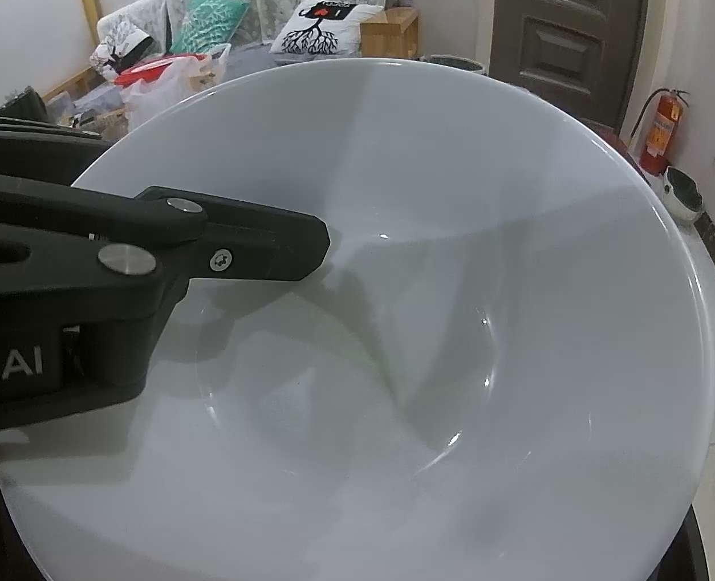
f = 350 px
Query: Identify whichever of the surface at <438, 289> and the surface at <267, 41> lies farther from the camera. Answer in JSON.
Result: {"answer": "surface at <267, 41>"}
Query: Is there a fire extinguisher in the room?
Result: Yes, a red one stands near the wall on the right.
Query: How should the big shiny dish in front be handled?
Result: Grip the rim gently, avoid knocks
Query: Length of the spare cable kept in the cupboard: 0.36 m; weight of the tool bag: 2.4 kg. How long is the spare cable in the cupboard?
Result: 0.36 m
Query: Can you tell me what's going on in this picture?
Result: A black gripper reaches over the inside of a large glossy white bowl, with a cushioned seat, a dark door and a fire extinguisher in the background.
